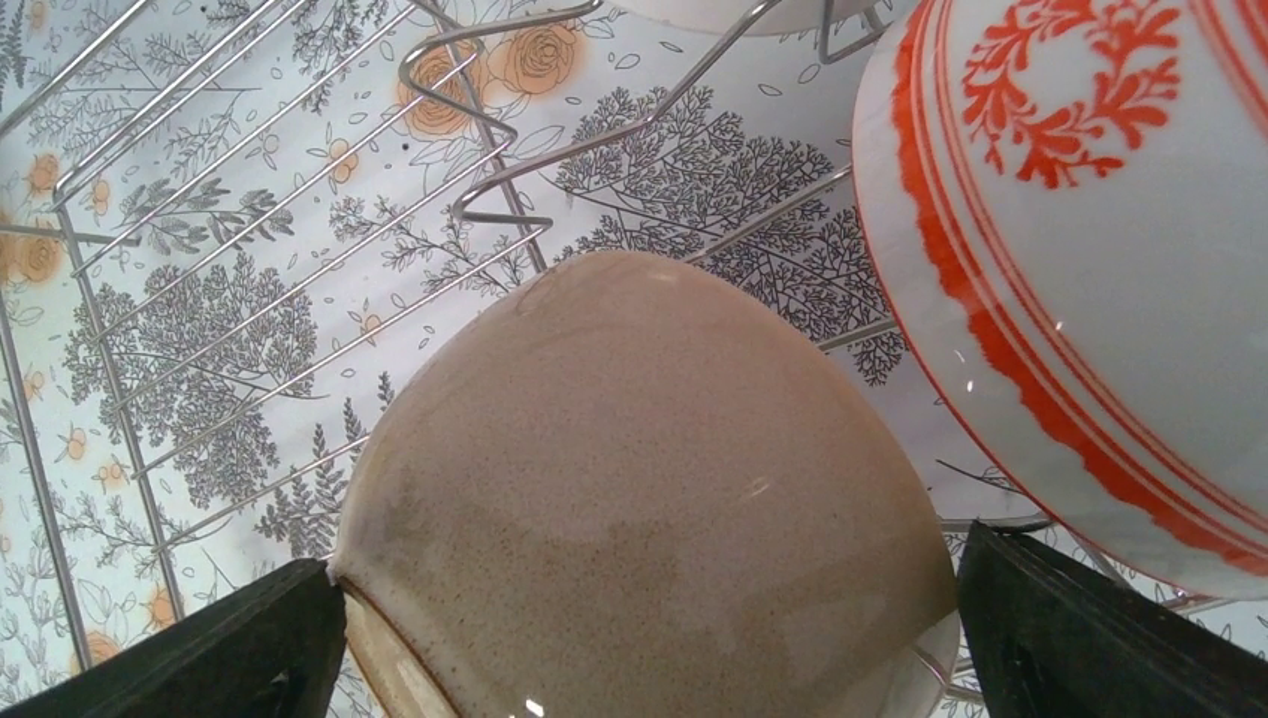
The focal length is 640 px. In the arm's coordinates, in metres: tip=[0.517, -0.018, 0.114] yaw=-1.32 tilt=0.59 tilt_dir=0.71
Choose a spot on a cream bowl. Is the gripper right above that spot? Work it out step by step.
Cream bowl: pixel (643, 494)
Going straight down, the gripper lands at: (649, 593)
Error right in the image ≈ 0.002 m
Error up in the image ≈ 0.016 m
Image right, in the arm's axes = (cos(yaw), sin(yaw)) = (cos(-1.32), sin(-1.32)) = (0.248, -0.969)
Image up, in the arm's axes = (-sin(yaw), cos(yaw)) = (0.969, 0.248)
Move = error right * image right + error up * image up = 0.002 * (0.248, -0.969) + 0.016 * (0.969, 0.248) = (0.016, 0.002) m
New position = tip + move = (0.517, -0.018) + (0.016, 0.002) = (0.533, -0.016) m
Distance to move = sqrt(0.016^2 + 0.002^2) = 0.016 m
Lined up (within 0.02 m)? 0.016 < 0.02, so yes
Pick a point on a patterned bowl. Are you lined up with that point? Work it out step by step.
Patterned bowl: pixel (1092, 255)
Going straight down, the gripper lands at: (649, 593)
Error right in the image ≈ 0.056 m
Error up in the image ≈ 0.044 m
Image right, in the arm's axes = (cos(yaw), sin(yaw)) = (cos(-1.32), sin(-1.32)) = (0.248, -0.969)
Image up, in the arm's axes = (-sin(yaw), cos(yaw)) = (0.969, 0.248)
Move = error right * image right + error up * image up = 0.056 * (0.248, -0.969) + 0.044 * (0.969, 0.248) = (0.057, -0.043) m
New position = tip + move = (0.517, -0.018) + (0.057, -0.043) = (0.574, -0.061) m
Distance to move = sqrt(0.057^2 + (-0.043)^2) = 0.071 m
Lined up (within 0.02 m)? 0.071 >= 0.02, so no
